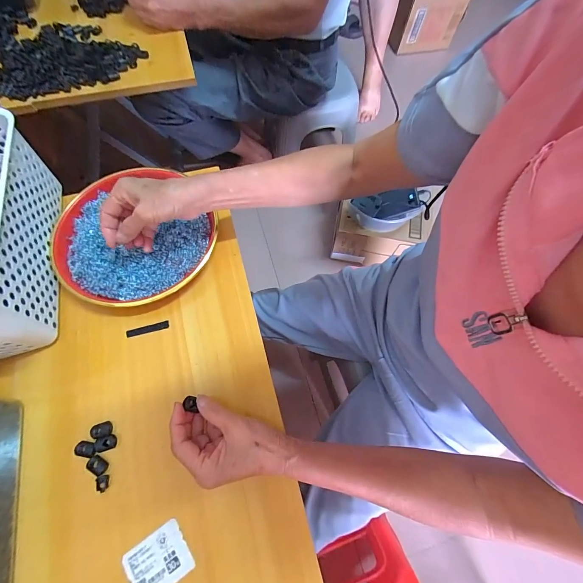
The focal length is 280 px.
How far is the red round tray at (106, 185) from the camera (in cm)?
39.9
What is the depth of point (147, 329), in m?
0.369
